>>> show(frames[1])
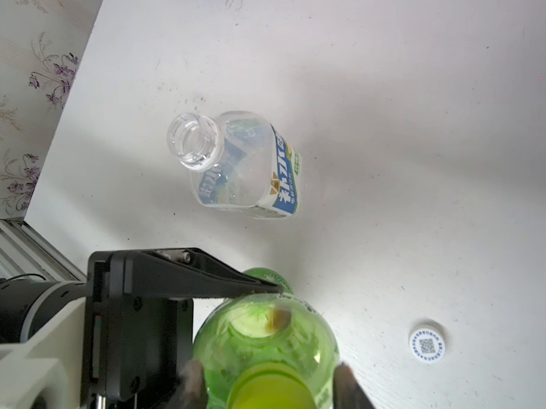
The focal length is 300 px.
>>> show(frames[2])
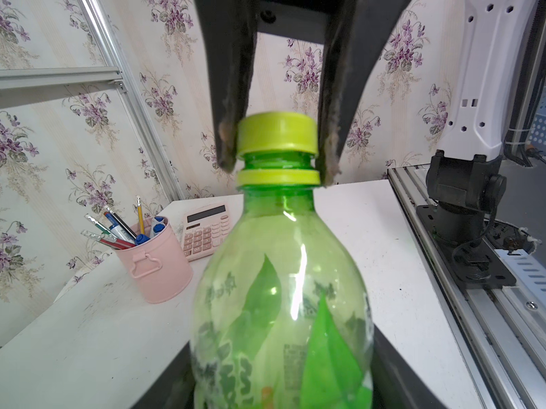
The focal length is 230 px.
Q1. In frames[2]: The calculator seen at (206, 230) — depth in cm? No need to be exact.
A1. 56 cm

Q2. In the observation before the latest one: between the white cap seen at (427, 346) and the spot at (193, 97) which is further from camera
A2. the spot at (193, 97)

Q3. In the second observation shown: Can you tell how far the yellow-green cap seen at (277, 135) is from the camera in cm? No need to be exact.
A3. 7 cm

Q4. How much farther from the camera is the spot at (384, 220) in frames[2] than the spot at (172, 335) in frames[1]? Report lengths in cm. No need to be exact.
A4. 29 cm

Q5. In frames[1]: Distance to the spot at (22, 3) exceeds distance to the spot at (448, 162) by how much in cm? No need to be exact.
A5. 21 cm

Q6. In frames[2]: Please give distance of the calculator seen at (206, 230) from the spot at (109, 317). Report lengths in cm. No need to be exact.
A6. 22 cm

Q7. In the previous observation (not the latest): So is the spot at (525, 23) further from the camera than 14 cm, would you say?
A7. yes

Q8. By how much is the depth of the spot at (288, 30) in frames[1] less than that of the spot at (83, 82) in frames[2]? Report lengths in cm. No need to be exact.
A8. 25 cm

